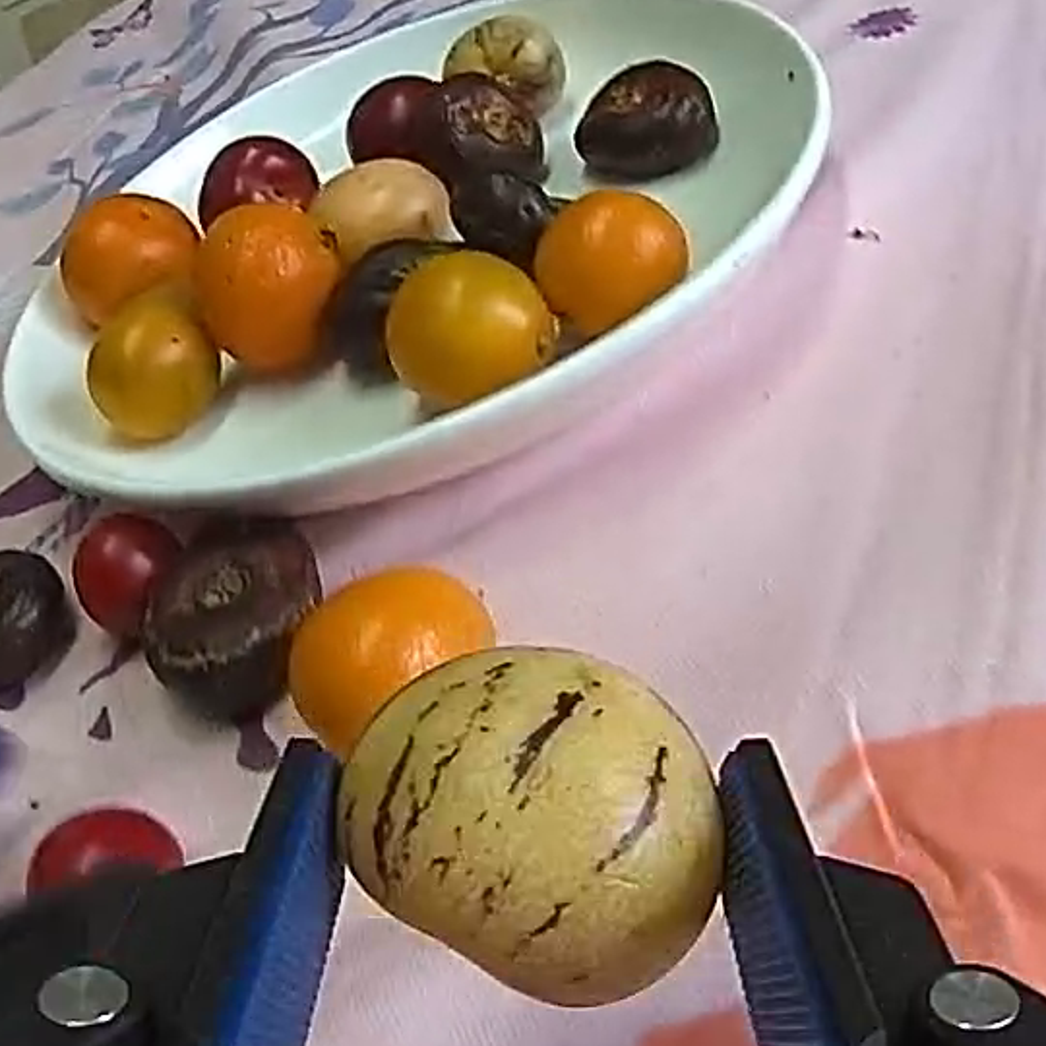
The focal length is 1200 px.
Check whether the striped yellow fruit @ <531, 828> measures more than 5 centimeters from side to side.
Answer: no
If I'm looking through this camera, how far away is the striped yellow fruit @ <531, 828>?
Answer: 4.2 inches
